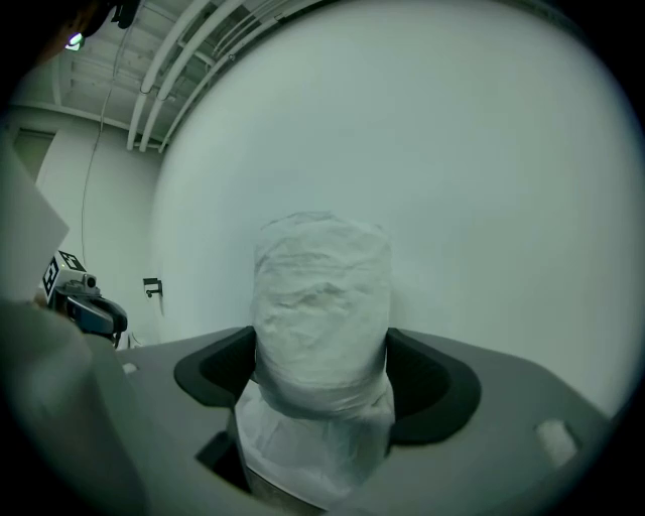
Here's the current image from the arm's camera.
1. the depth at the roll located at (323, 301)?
6.7 centimetres
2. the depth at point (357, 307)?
6.9 centimetres
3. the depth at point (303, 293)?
6.7 centimetres
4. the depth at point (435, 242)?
13.3 centimetres
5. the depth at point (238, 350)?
6.1 centimetres
